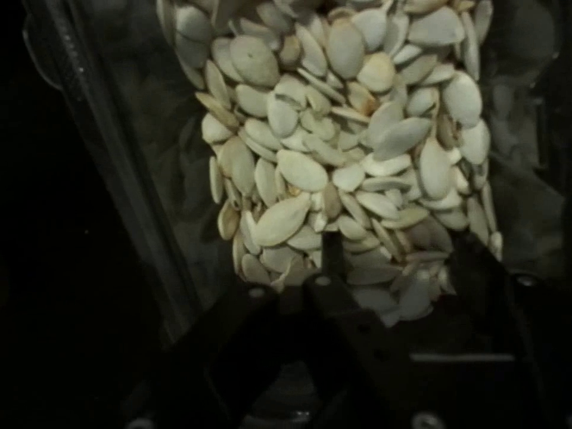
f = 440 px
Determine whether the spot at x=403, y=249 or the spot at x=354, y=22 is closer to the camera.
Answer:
The spot at x=354, y=22.
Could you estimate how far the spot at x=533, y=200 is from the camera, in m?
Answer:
Approx. 0.138 meters.
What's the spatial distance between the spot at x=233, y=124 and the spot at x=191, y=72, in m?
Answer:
Approx. 0.023 meters.
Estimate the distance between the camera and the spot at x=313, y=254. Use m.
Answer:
Approx. 0.175 meters.
